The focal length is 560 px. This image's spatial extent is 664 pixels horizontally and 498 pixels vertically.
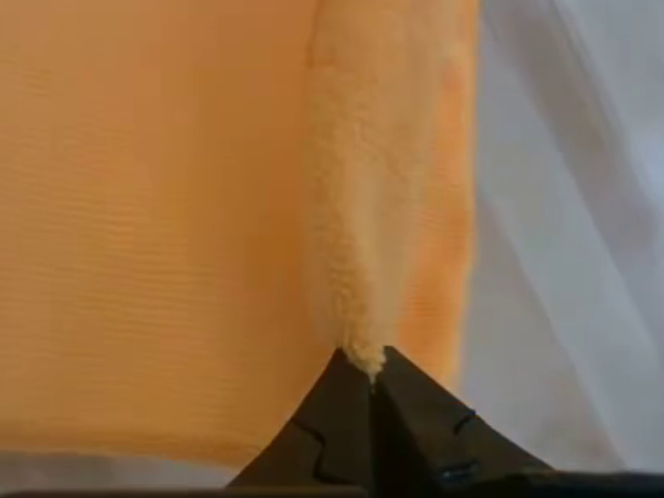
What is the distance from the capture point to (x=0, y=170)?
120 millimetres

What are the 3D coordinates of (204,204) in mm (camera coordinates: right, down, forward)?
(-32, -11, 142)

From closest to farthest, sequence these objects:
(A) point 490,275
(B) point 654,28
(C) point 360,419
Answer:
(C) point 360,419
(A) point 490,275
(B) point 654,28

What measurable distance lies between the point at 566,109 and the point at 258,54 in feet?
0.412

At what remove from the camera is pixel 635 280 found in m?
0.225

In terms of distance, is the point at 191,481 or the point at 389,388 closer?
the point at 389,388

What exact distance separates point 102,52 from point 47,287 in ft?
0.192

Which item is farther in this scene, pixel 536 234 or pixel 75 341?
pixel 536 234

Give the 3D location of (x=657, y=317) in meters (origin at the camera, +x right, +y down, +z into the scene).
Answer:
(0.130, 0.027, 0.229)

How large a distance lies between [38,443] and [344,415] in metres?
0.077

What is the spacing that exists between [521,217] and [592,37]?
90 mm

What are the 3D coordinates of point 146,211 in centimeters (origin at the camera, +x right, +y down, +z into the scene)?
(-4.5, -0.9, 13.4)

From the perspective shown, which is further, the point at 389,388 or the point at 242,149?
the point at 242,149

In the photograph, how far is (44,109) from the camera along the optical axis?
0.415 feet

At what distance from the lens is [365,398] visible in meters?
0.082

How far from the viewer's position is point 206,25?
0.149m

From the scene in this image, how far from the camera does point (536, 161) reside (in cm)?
20.7

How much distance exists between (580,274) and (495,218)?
44 mm

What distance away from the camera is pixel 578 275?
209 millimetres

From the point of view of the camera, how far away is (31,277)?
4.70 inches

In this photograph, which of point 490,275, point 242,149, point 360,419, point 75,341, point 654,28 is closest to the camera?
point 360,419

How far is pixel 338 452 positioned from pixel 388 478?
21 mm

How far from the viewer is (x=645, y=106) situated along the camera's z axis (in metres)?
0.244
